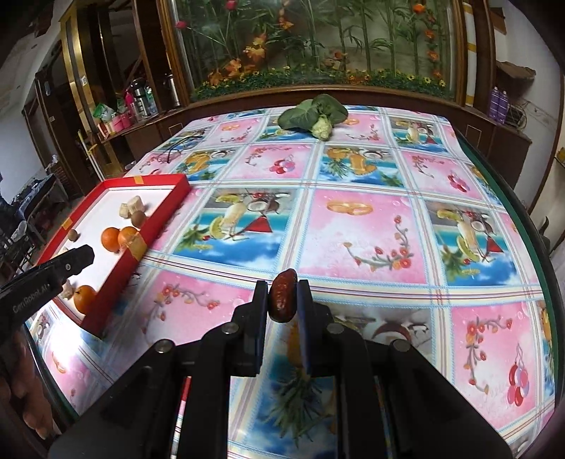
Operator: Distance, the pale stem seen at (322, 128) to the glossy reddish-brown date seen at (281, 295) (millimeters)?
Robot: Around 344 mm, point to point.
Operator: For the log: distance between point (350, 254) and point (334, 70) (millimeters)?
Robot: ~1225 mm
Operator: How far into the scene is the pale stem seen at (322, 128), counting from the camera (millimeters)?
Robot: Around 360 mm.
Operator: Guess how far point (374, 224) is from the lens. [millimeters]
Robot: I'd estimate 216 mm.
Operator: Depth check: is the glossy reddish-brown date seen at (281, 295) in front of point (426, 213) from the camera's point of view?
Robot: Yep.
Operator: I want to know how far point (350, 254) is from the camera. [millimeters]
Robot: Estimated at 195 mm.
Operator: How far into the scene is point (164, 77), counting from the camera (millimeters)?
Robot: 1115 mm from the camera.
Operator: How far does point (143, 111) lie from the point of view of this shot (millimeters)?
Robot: Depth: 1307 mm.
